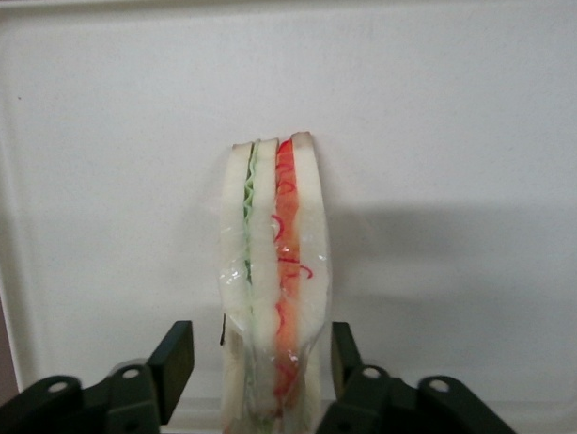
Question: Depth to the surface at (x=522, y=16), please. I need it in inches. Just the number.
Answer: 7.4

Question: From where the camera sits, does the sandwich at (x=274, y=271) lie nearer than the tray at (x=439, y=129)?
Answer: yes

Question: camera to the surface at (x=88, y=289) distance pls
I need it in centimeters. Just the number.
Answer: 23.5

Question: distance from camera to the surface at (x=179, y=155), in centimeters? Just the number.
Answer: 21.5

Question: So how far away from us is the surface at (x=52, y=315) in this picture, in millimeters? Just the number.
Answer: 241

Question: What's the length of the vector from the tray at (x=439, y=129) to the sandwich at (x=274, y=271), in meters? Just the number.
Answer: 0.125

